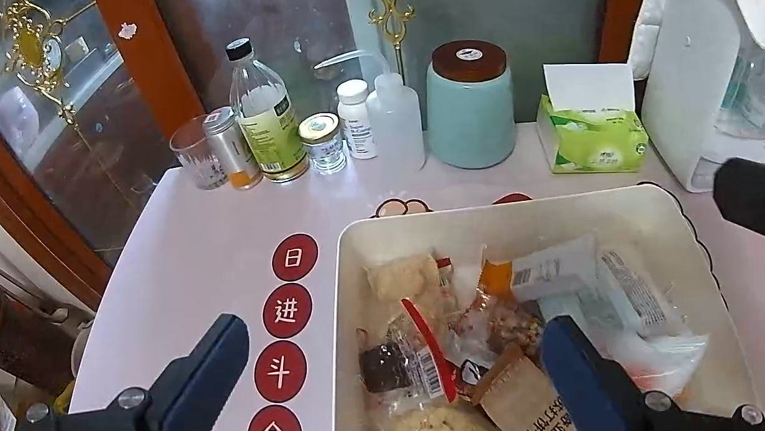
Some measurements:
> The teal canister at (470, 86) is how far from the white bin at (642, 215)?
Around 9 inches.
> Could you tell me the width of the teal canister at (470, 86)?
Around 4 inches.
